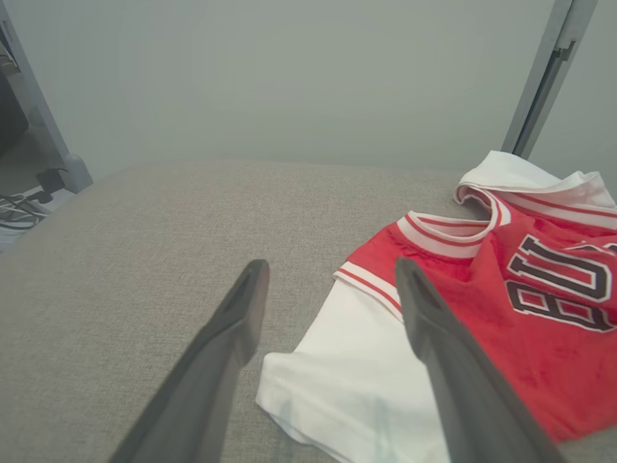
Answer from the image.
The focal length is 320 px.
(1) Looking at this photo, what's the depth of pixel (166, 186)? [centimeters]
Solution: About 38.4 cm
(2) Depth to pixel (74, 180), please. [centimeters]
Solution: About 79.7 cm
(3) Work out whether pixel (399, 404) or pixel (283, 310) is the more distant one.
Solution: Pixel (283, 310)
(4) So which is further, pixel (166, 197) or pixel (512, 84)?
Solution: Pixel (512, 84)
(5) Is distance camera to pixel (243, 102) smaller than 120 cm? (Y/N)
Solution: Y
